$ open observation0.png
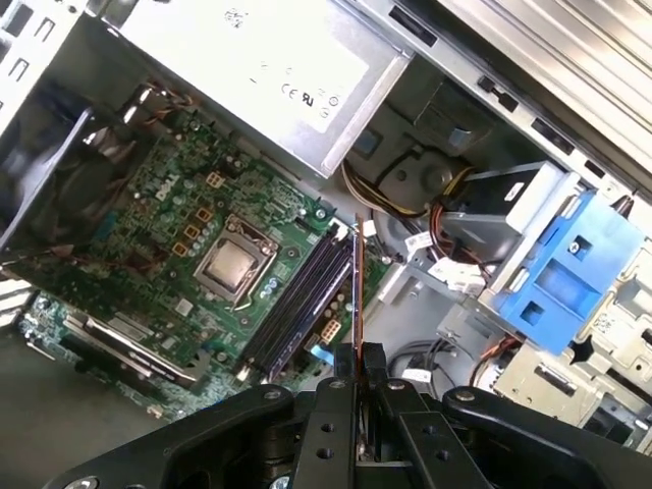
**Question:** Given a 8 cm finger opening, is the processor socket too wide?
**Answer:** no

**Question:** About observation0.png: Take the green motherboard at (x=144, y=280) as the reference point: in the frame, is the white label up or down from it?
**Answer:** up

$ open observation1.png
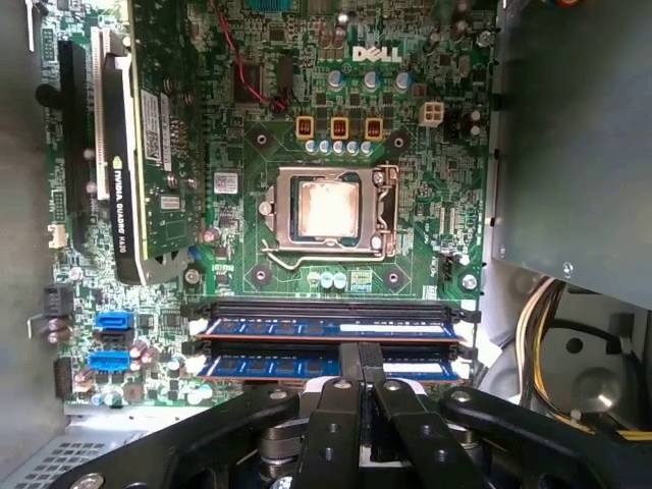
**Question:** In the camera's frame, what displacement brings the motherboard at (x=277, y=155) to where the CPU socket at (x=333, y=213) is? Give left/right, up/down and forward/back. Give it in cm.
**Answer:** right by 3 / down by 3 / back by 0

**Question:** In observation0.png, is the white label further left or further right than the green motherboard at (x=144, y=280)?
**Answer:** right

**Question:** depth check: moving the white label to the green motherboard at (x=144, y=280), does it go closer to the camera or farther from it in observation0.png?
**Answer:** farther

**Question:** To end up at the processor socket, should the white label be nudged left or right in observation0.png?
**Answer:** left

